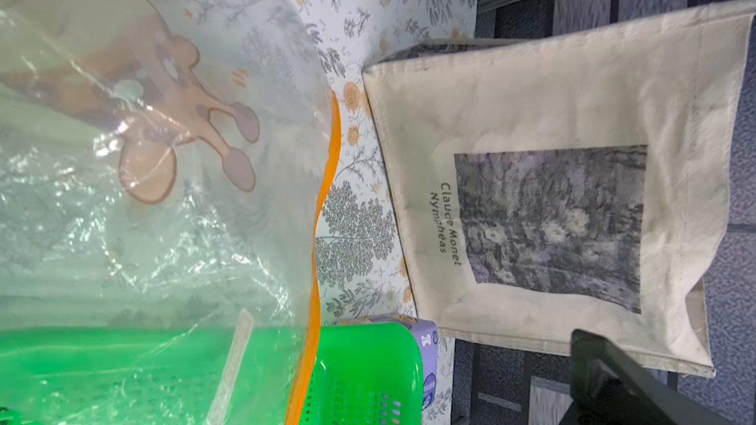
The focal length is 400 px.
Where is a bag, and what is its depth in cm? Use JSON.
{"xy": [554, 147], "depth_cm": 37.4}
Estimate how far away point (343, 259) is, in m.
0.436
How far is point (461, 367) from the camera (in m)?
0.717
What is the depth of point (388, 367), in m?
0.373
